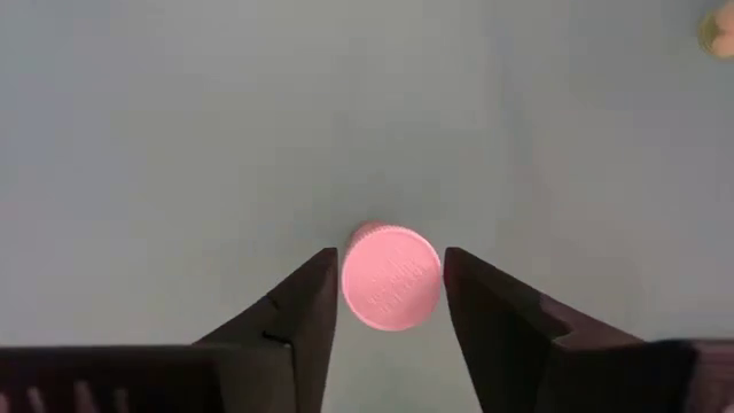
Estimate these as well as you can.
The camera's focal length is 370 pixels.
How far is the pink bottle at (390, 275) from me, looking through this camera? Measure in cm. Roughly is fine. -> 10 centimeters
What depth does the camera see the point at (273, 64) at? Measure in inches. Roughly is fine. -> 6 inches
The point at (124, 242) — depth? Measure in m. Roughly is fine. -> 0.15 meters
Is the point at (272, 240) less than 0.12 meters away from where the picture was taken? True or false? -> false
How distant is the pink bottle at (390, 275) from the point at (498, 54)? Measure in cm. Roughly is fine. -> 11 centimeters
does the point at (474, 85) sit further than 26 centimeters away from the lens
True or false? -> false
